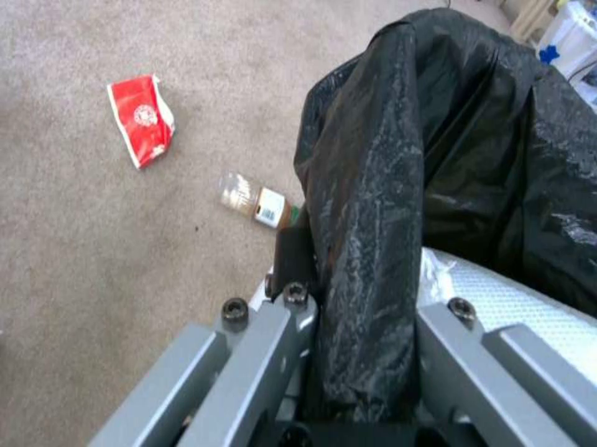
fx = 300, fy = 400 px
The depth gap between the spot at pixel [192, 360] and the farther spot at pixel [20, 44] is fifty-one centimetres.
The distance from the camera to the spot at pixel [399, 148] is ten centimetres.
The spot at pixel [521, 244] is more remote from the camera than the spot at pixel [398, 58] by eight centimetres.
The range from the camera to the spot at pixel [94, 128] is fifty-seven centimetres.
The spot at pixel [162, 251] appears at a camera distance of fifty-two centimetres.
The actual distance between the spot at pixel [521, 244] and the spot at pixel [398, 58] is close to fourteen centimetres.
